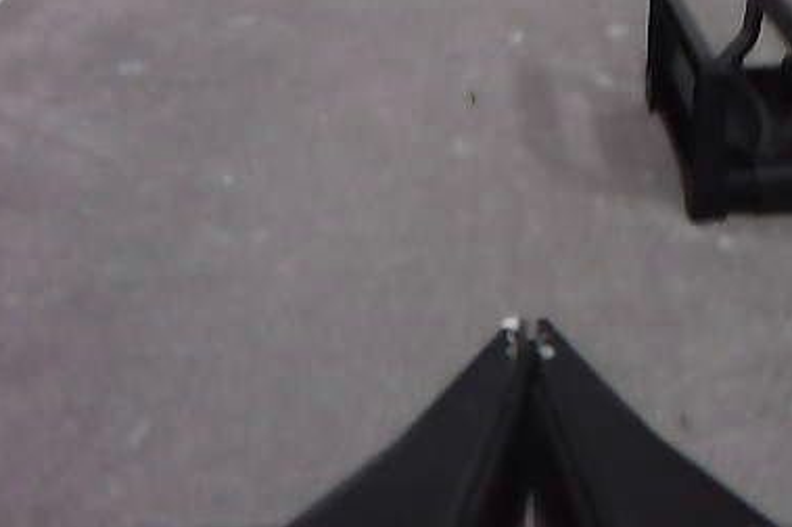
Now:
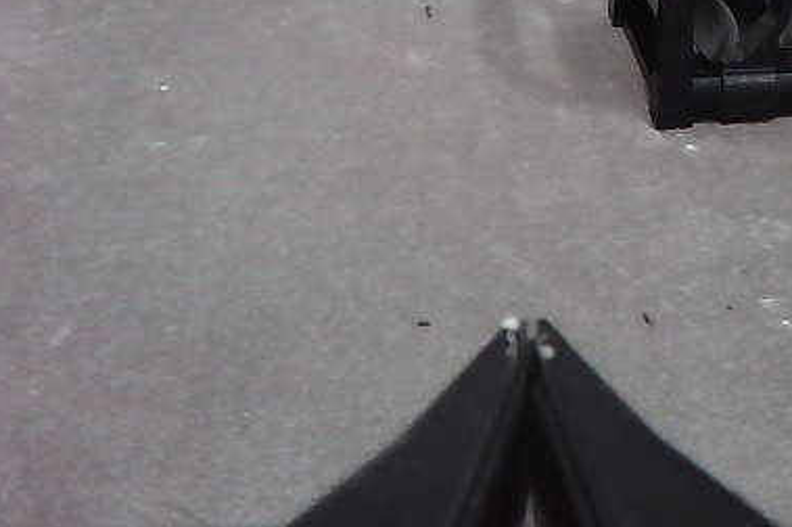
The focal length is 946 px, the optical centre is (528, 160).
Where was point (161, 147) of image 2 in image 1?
[226, 241]
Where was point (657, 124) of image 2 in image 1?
[692, 215]
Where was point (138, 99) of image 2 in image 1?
[203, 191]
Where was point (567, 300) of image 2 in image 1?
hidden
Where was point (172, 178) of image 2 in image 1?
[236, 274]
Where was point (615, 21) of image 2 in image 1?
[652, 106]
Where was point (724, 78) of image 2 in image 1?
[756, 174]
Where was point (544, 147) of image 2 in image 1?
[584, 241]
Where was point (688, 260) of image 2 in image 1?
[723, 361]
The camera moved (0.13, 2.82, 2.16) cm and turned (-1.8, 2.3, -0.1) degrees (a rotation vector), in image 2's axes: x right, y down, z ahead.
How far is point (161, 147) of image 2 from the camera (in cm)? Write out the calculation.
Same point in image 1: (226, 241)
Lens distortion: small
With the camera's turn undone = (226, 241) rotated by (1.8, -2.3, 0.1) degrees = (184, 211)
Disparity in y = 211 − 147 = 64 px
Pixels from centre = 211 − 160 = 51 px
Depth = (focal length × move down − pixels from centre × move ahead) ÷ disparity = (946 × 2.82 − 51 × 2.16) ÷ 64 = (2667.72 − 110.16) ÷ 64 = 2557.56 ÷ 64 = 40.0 cm
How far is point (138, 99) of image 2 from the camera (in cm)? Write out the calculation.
Same point in image 1: (203, 191)
Lens distortion: small
With the camera's turn undone = (203, 191) rotated by (1.8, -2.3, 0.1) degrees = (160, 161)
Disparity in y = 161 − 99 = 62 px
Pixels from centre = 161 − 160 = 1 px
Depth = (focal length × move down − pixels from centre × move ahead) ÷ disparity = (946 × 2.82 − 1 × 2.16) ÷ 62 = (2667.72 − 2.16) ÷ 62 = 2665.56 ÷ 62 = 43.0 cm
